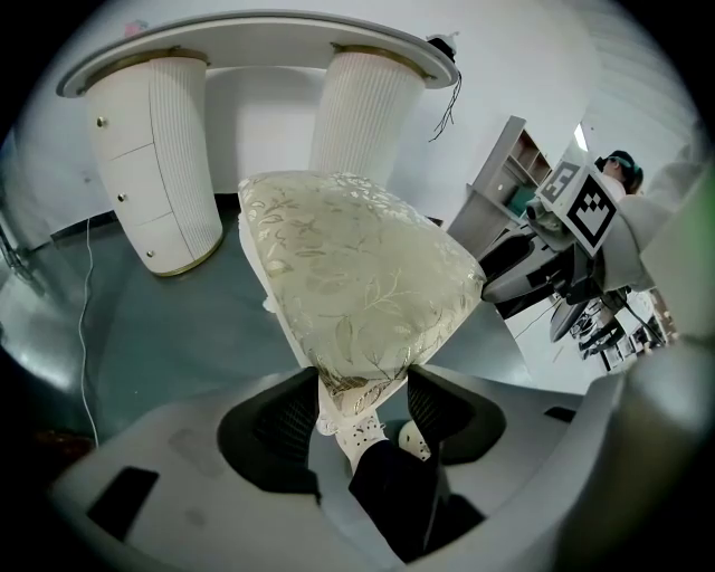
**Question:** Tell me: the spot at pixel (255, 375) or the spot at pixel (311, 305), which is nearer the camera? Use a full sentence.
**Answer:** Of the spot at pixel (255, 375) and the spot at pixel (311, 305), the shallower in depth is the spot at pixel (311, 305).

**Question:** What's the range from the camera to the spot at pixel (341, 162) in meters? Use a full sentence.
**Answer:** In camera coordinates, the spot at pixel (341, 162) has a depth of 0.397 m.

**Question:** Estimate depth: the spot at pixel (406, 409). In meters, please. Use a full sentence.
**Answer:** The camera is separated from the spot at pixel (406, 409) by 0.420 m.

